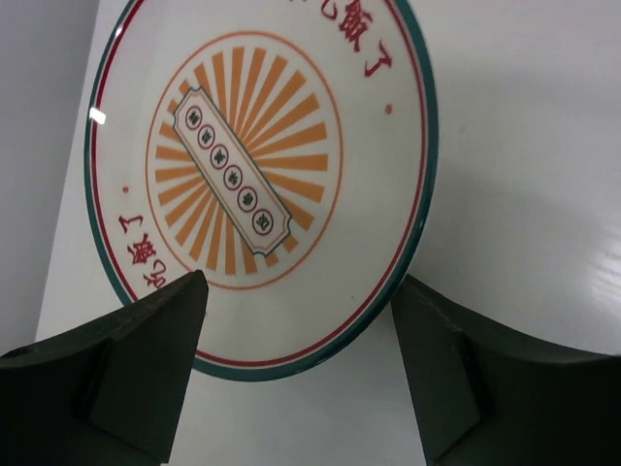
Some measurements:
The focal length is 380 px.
Give me the depth of the point at 465,51. A rough figure will do. 14 centimeters.
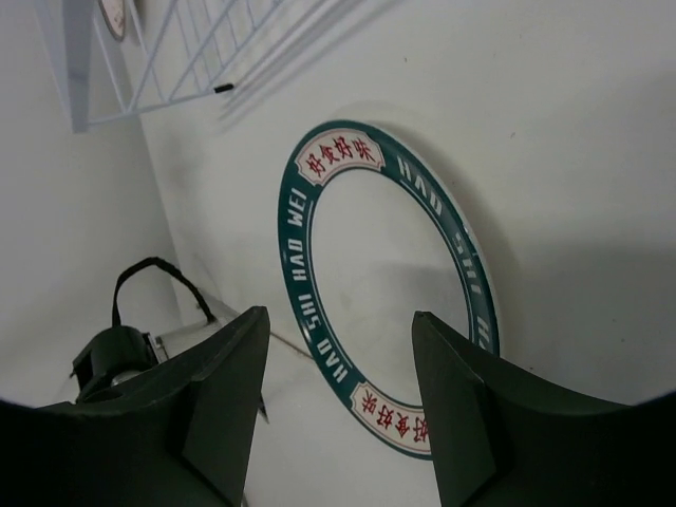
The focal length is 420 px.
Give me the depth of the point at 609,167. A rough figure will do. 12 centimeters.
